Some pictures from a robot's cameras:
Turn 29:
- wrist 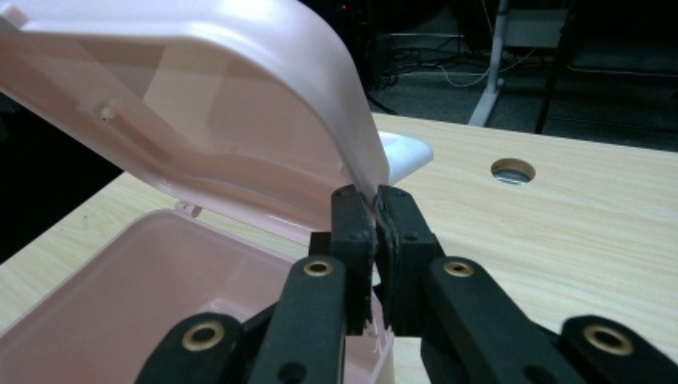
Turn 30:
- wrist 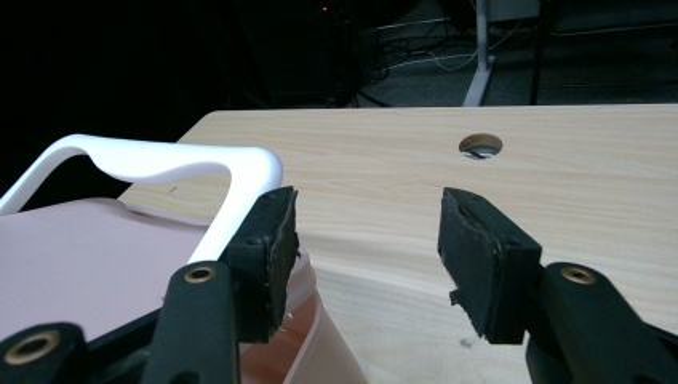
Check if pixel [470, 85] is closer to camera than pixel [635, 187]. no
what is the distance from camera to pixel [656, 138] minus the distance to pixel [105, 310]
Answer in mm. approximately 181 millimeters
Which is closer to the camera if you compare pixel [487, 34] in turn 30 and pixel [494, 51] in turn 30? pixel [487, 34] in turn 30
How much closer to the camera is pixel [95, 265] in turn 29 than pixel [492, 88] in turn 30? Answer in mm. 1294 millimeters
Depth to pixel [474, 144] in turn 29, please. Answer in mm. approximately 466 millimeters
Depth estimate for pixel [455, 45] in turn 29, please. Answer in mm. approximately 2106 millimeters
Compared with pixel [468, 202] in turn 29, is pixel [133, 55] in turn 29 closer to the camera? yes
